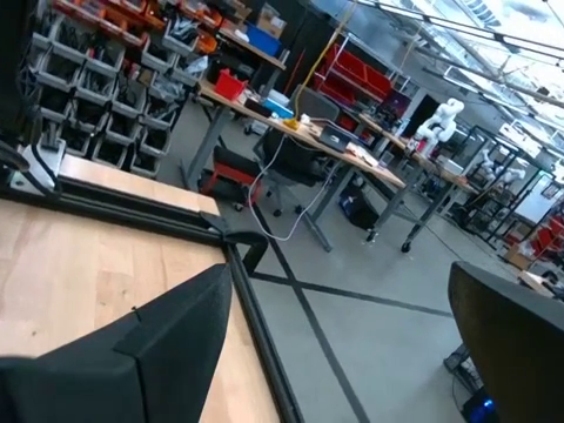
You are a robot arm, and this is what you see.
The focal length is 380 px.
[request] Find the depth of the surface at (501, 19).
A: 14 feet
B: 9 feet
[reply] A
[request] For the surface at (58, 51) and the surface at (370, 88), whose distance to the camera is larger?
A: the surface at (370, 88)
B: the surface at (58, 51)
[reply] A
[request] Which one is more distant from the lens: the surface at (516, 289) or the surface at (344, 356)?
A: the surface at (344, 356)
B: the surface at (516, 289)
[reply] A
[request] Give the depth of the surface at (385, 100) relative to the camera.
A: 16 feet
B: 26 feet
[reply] A
